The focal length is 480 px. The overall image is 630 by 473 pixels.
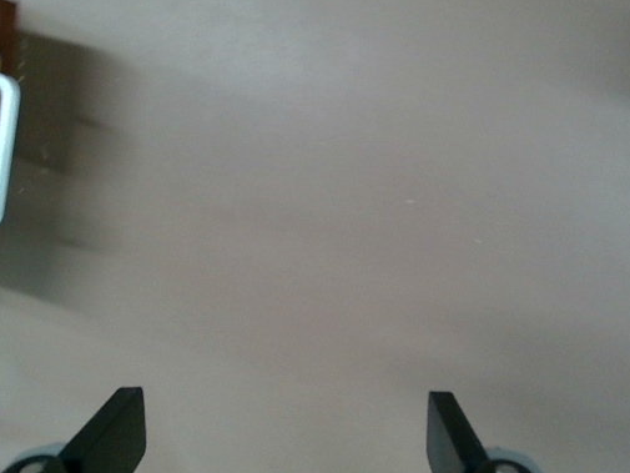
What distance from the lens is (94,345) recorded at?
2.307ft

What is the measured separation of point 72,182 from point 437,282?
1.657ft

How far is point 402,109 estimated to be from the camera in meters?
0.574

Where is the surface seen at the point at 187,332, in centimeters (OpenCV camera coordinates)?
(-17.7, 13.3, 67.5)

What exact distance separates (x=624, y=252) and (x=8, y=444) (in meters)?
0.922

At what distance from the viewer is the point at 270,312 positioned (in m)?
0.650

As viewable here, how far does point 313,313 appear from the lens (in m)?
0.640

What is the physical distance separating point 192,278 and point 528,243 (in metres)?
0.434

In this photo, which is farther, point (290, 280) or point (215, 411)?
point (215, 411)

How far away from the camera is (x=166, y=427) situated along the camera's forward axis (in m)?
0.708

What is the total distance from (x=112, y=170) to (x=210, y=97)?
0.168 metres

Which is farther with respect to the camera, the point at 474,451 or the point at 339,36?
the point at 339,36

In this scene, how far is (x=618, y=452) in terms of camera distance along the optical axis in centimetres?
60.6

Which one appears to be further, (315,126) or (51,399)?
(51,399)

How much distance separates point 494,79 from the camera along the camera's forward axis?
551mm

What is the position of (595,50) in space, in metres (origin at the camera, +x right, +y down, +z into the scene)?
(0.315, -0.209, 0.528)

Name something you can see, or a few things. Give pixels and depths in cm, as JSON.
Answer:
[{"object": "drawer handle", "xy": [4, 154], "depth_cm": 50.5}]

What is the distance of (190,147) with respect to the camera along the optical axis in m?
0.626
